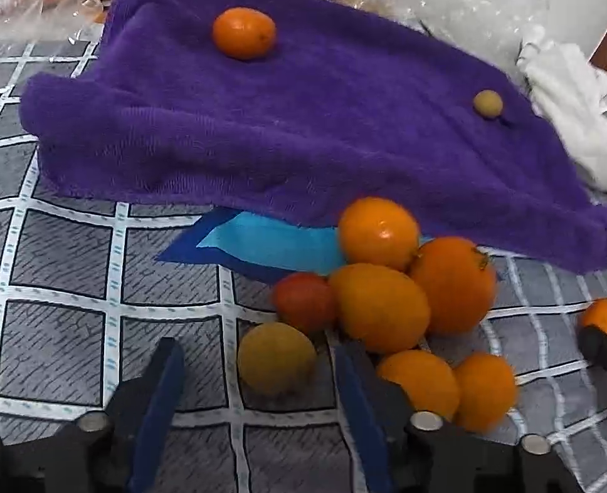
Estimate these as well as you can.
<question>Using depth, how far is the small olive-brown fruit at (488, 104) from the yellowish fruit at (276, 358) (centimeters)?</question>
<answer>29.9 centimetres.</answer>
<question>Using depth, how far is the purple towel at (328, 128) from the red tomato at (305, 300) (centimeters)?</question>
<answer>11.9 centimetres.</answer>
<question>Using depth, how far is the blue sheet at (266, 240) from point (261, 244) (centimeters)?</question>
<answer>0.3 centimetres.</answer>
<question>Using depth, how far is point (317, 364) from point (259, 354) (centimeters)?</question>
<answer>2.9 centimetres.</answer>
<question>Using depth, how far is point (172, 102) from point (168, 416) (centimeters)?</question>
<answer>13.7 centimetres.</answer>
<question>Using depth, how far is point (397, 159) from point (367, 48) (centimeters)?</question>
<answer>19.1 centimetres.</answer>
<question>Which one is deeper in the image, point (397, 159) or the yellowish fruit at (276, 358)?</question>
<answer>Point (397, 159).</answer>
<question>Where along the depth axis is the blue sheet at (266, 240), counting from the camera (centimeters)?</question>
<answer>15.9 centimetres.</answer>
